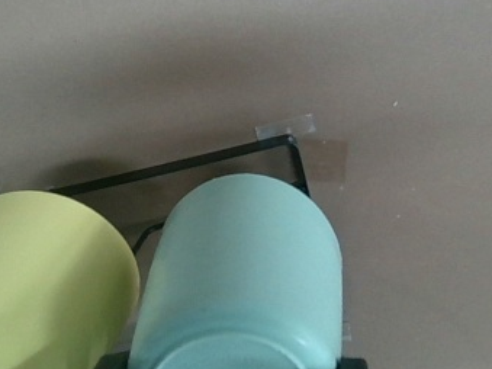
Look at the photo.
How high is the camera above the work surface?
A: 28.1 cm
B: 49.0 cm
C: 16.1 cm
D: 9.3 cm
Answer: A
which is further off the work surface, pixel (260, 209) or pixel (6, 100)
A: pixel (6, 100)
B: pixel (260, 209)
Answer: B
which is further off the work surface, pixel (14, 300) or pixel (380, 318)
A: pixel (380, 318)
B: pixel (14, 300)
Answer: B
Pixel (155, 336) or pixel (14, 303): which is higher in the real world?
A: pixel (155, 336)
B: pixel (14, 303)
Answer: A
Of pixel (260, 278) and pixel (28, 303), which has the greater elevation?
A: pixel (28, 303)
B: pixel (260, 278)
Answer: B
